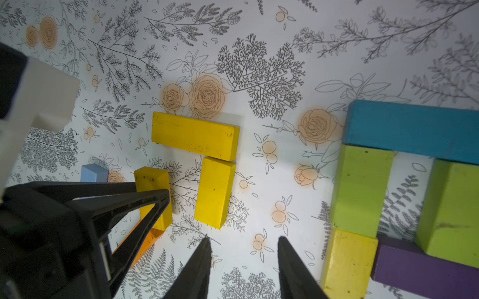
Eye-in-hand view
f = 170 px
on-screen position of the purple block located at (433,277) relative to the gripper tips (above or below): below
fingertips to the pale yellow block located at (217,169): 0.07 m
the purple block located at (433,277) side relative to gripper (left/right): right
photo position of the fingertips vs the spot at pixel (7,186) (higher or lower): lower
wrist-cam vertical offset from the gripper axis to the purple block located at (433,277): 0.03 m down
